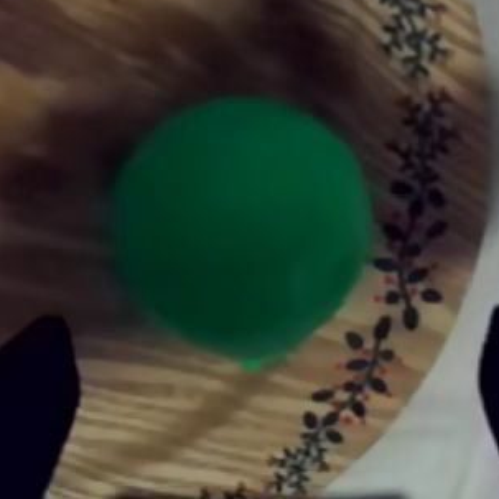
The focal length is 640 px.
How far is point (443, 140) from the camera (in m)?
0.19
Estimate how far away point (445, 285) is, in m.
0.20
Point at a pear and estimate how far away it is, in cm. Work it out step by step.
Pixel: (242, 226)
Edges: (138, 146), (343, 300)
Apparent size = √((343 - 138)² + (300 - 146)²) = 256 px
Real size ≈ 6.0 cm
Depth = focal length × real size / apparent size = 640 × 6.0 / 256 = 15.0 cm
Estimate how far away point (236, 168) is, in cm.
13.5
